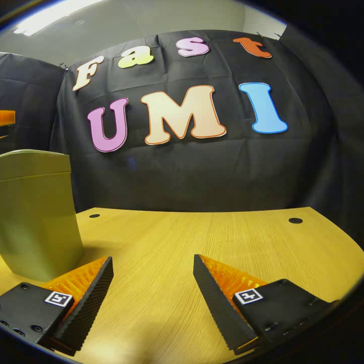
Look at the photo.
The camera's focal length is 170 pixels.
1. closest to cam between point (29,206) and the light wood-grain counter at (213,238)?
point (29,206)
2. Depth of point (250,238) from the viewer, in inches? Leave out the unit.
16.9
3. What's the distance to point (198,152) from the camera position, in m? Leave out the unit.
0.691
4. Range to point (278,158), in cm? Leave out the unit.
60.2
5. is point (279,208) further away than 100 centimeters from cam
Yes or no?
No.
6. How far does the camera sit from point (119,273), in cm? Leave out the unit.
28.4
